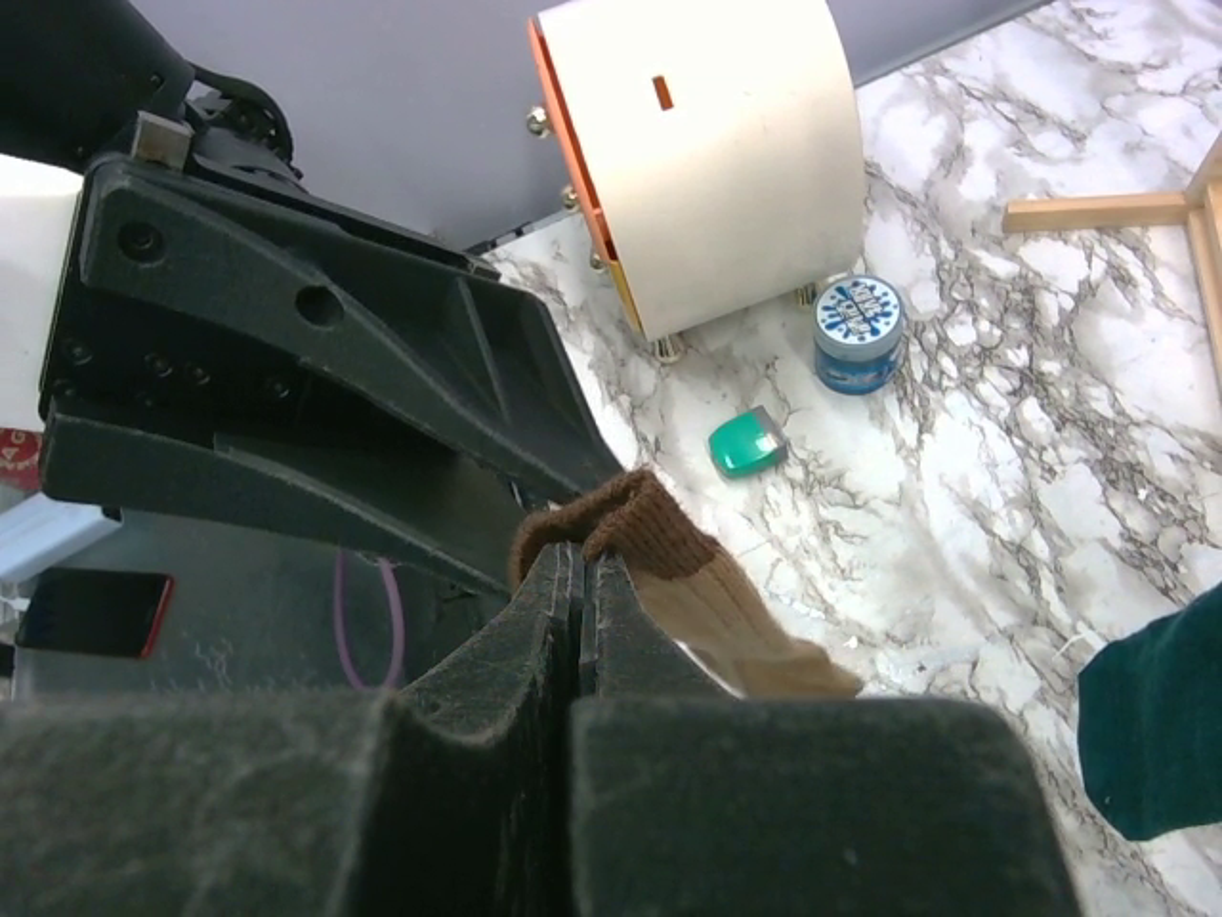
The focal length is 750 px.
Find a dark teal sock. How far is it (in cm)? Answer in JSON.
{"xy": [1152, 686], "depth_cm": 28.0}
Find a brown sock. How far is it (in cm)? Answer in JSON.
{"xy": [694, 587], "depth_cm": 16.5}
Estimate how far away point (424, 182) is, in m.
0.721
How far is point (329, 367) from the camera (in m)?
0.152
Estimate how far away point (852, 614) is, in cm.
52.6
